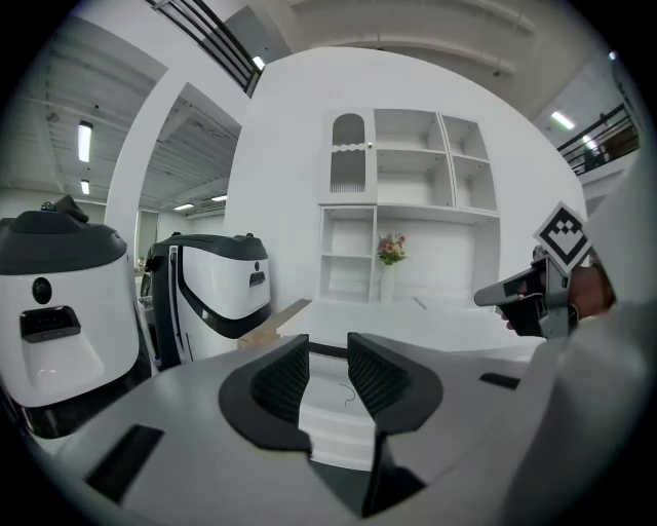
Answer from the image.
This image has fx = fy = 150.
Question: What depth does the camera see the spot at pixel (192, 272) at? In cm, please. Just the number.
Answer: 57.3

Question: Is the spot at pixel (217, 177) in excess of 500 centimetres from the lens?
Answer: no

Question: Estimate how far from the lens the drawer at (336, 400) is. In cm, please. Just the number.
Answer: 38.9

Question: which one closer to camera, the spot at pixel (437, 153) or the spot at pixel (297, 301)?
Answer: spot at pixel (437, 153)

